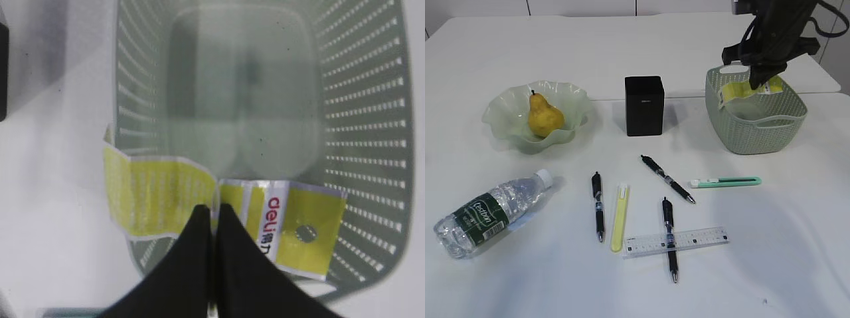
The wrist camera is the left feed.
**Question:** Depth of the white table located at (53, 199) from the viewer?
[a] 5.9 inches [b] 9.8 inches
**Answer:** b

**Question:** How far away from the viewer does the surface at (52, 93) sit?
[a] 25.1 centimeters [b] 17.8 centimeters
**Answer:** a

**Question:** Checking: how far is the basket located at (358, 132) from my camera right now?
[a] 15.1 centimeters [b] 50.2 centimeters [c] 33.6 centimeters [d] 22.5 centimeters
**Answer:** d

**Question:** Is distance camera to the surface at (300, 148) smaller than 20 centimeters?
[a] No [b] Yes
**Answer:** a

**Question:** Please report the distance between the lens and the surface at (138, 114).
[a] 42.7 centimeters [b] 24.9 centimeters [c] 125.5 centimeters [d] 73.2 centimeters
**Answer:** b

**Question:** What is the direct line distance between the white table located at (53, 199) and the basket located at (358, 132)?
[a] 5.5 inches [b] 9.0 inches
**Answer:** b

